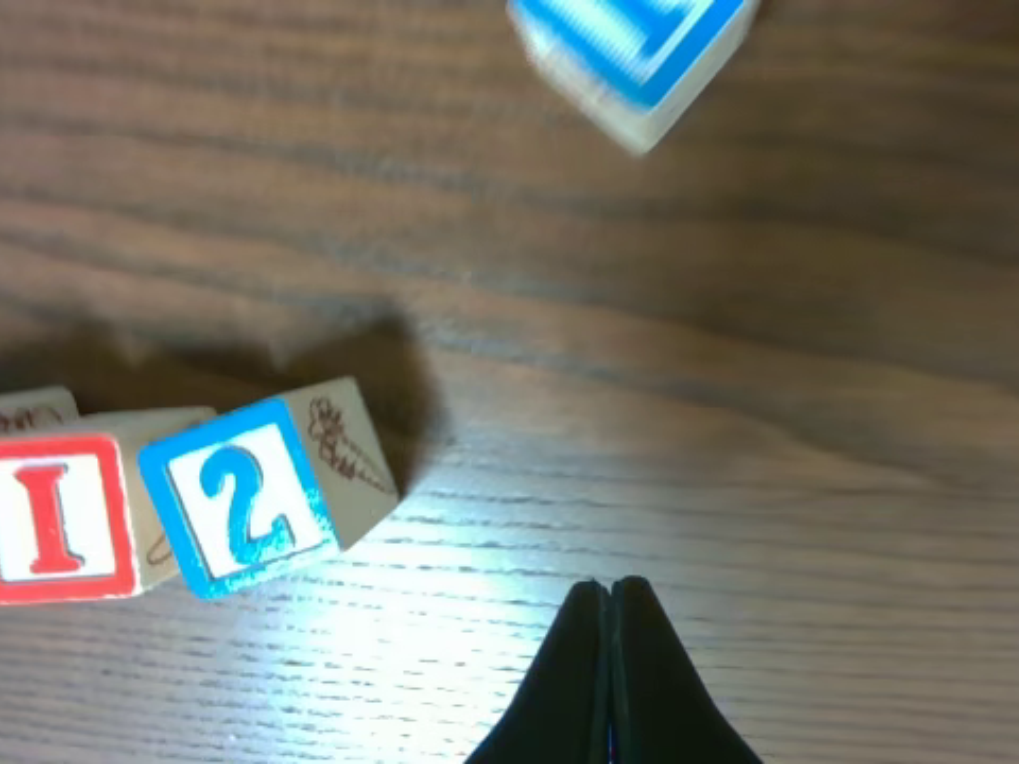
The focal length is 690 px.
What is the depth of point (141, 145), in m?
0.143
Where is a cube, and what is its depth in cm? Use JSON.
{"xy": [71, 544], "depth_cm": 12.2}
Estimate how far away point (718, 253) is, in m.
0.139
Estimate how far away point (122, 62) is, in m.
0.142
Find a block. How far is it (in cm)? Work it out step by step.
Position in the image: (270, 484)
Edges: (242, 410), (301, 565)
Size in the image = √((301 - 242)² + (565 - 410)²) = 166 px
Actual size ≈ 2.9 cm
Depth = focal length × actual size / size in the image = 690 × 2.9 / 166 = 12.1 cm
